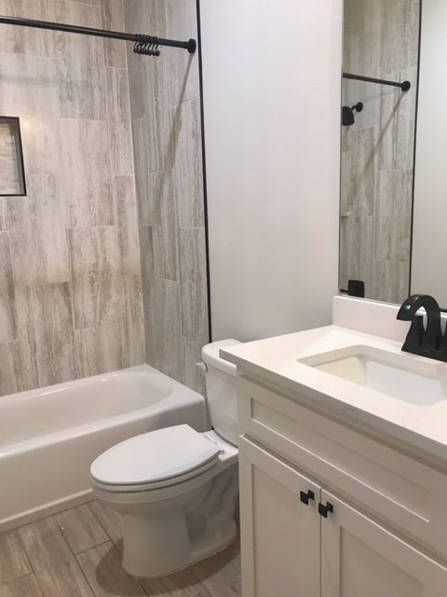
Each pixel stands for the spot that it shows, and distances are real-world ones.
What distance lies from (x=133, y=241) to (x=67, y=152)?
2.02ft

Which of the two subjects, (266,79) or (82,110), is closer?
(266,79)

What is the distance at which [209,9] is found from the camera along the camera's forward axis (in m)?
2.06

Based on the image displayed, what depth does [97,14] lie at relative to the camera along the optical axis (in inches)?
107

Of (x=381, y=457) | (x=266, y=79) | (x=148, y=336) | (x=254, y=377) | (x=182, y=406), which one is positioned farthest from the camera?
(x=148, y=336)

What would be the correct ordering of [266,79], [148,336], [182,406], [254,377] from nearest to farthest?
[254,377] → [266,79] → [182,406] → [148,336]

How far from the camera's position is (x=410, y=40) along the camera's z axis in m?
1.36

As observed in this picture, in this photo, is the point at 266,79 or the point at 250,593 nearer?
the point at 250,593

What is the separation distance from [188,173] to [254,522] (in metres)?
1.60

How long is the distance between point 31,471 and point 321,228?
161 centimetres

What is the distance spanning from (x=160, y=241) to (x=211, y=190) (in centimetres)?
61

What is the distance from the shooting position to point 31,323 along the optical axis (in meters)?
2.72

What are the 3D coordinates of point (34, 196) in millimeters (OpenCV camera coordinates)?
(-1016, -550, 2643)

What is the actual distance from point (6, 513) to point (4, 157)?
175cm

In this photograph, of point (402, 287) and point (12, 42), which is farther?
point (12, 42)

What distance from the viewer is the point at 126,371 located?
9.84 feet

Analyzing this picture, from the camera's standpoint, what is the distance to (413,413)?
917 mm

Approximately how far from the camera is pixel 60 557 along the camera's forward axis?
6.41ft

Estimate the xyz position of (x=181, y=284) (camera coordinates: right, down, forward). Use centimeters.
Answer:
(-22, -7, 259)

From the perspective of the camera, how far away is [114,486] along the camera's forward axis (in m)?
1.67

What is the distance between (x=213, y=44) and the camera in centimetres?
207

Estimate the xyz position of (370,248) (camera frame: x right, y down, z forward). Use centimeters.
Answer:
(46, -16, 154)

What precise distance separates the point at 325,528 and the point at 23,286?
6.99ft
